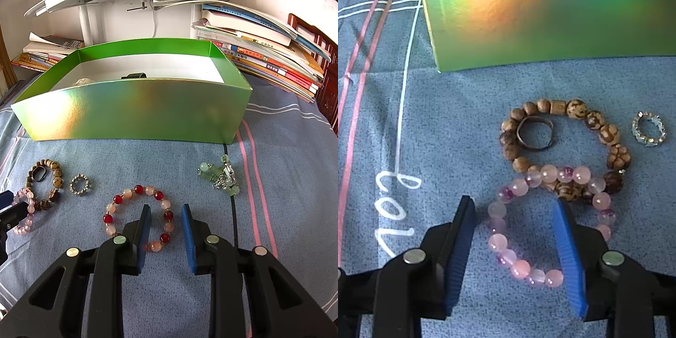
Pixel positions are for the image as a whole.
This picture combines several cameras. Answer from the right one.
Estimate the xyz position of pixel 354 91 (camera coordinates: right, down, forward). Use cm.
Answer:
(-10.3, -4.9, 16.5)

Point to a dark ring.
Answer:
(534, 133)

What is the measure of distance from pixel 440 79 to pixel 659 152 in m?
0.14

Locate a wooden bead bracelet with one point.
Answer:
(606,134)

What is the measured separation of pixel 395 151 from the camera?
5.78 inches

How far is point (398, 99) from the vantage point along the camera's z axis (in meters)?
0.16

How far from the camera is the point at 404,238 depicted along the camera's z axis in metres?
0.13

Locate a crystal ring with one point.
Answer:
[649, 127]

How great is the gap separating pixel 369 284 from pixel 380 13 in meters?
0.23

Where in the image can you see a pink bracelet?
[507, 255]

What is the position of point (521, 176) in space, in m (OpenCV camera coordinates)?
(0.007, 0.004, 0.141)

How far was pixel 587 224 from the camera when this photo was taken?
13.0 centimetres

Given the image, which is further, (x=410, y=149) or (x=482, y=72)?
(x=482, y=72)

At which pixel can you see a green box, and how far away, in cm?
[604, 14], 14.2 cm

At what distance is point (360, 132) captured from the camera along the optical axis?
0.497ft

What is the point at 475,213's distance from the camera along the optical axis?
124 millimetres

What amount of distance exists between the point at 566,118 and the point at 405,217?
10.1 cm

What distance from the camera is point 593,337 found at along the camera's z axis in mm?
106

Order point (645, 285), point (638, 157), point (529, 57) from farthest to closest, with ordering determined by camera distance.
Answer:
point (529, 57)
point (638, 157)
point (645, 285)

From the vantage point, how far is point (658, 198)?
13.4 cm

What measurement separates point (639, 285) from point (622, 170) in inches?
3.27

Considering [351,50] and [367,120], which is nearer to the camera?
[367,120]
